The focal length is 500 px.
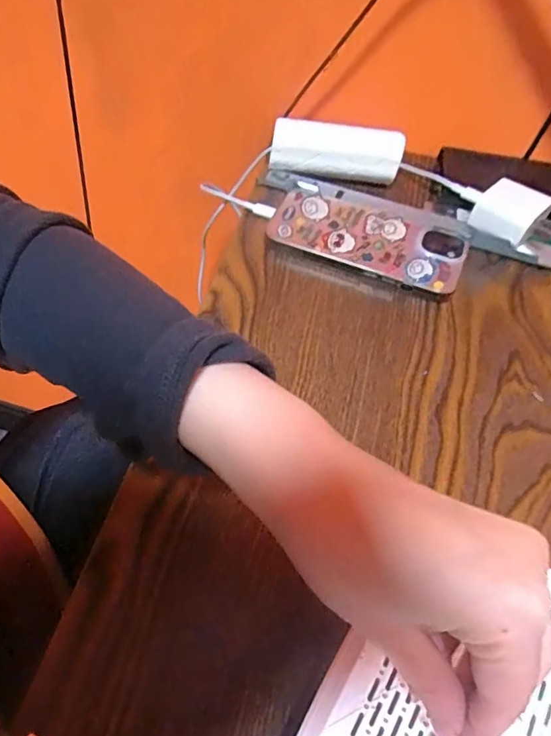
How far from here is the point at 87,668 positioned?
19.6 cm

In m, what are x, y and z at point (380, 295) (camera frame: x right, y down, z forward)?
(0.070, -0.045, 0.398)

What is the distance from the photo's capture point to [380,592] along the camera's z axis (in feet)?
0.520

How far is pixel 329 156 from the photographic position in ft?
1.468

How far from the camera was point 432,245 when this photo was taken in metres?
0.423

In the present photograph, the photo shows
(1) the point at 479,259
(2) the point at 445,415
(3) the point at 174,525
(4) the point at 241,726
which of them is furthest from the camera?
(1) the point at 479,259

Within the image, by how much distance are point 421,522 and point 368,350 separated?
0.680 feet

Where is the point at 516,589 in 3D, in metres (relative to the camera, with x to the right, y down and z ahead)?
(0.067, 0.064, 0.147)

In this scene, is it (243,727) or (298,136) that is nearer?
(243,727)

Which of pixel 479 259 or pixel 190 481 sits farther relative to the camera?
pixel 479 259

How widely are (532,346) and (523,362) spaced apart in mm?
19

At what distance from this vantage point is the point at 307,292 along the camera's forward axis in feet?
1.278

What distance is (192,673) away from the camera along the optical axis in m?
0.209

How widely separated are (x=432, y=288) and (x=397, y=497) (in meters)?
0.258

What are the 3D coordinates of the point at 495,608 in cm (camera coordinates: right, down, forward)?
(6.2, 7.0, 14.6)

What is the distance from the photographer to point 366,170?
0.453m

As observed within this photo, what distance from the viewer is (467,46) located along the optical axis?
463 millimetres

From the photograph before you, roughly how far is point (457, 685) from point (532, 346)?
0.272 meters

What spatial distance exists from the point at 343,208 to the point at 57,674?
1.246ft

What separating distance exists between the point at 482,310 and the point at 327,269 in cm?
11.3

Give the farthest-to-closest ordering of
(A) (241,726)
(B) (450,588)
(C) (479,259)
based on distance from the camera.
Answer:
(C) (479,259)
(A) (241,726)
(B) (450,588)

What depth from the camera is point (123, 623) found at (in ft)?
0.704
